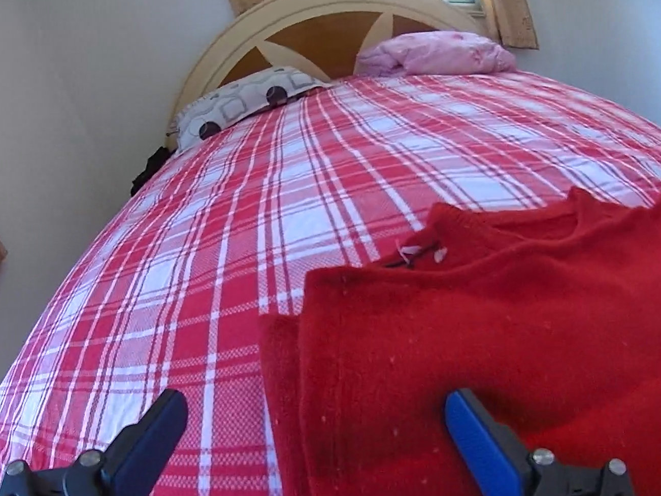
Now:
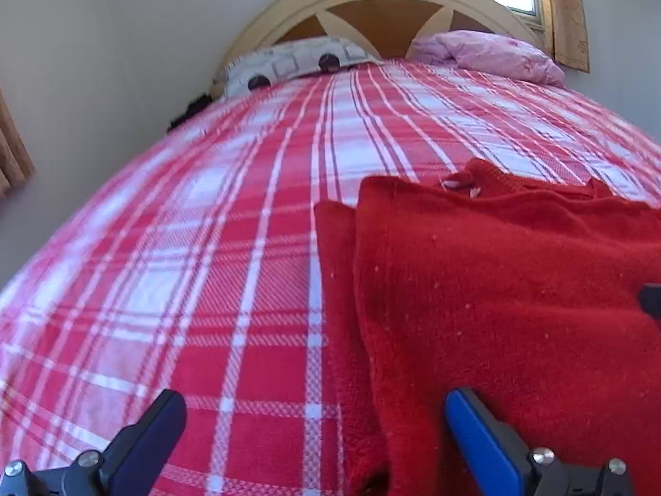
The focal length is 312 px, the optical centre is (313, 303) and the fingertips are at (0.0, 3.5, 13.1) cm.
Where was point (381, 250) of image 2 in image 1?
[330, 390]
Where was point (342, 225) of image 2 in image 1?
[285, 352]
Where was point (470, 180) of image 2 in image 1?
[434, 239]
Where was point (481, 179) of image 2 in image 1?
[446, 236]
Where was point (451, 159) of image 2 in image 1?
[409, 206]
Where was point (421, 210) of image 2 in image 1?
[376, 309]
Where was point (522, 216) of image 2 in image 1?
[501, 285]
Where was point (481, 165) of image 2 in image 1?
[445, 214]
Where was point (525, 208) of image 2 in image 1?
[504, 273]
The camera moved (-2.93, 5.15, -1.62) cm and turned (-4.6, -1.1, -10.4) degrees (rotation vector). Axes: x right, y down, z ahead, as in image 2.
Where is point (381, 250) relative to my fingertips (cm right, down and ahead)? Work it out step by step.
Same point in image 1: (330, 390)
Lens distortion: small
Corrected for the turn = (330, 390) rotated by (4.6, 1.1, 10.4) degrees = (322, 366)
Disparity in y = 366 - 250 = 116 px
Pixels from centre = 366 - 303 = 63 px
Depth = (focal length * move down - pixels from centre * move ahead) / disparity = (312 * 5.15 - 63 * (-1.62)) / 116 = (1606.8 - (-102.06)) / 116 = 1708.86 / 116 = 14.7 cm
Right of the camera = (x - centre x) * depth / focal length = (381 - 313) * 14.7 / 312 = 3.2 cm
Down from the camera = (y - centre y) * depth / focal length = (250 - 303) * 14.7 / 312 = -2.5 cm
Offset = (right, down, depth) - fingertips = (3.2, -2.5, 14.7) - (0.0, 3.5, 13.1) = (3.2, -6.0, 1.6) cm
Would closing now pinch that exact spot? no
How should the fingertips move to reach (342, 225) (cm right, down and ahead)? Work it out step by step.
Same point in image 1: (285, 352)
Lens distortion: small
Corrected for the turn = (285, 352) rotated by (4.6, 1.1, 10.4) degrees = (285, 321)
Disparity in y = 321 - 225 = 96 px
Pixels from centre = 321 - 303 = 18 px
Depth = (focal length * move down - pixels from centre * move ahead) / disparity = (312 * 5.15 - 18 * (-1.62)) / 96 = (1606.8 - (-29.16)) / 96 = 1635.96 / 96 = 17.0 cm
Right of the camera ≈ 1.7 cm
Down from the camera ≈ -4.4 cm
Offset = (right, down, depth) - fingertips = (1.7, -4.4, 17.0) - (0.0, 3.5, 13.1) = (1.7, -7.9, 3.9) cm
Would closing now pinch that exact spot? no
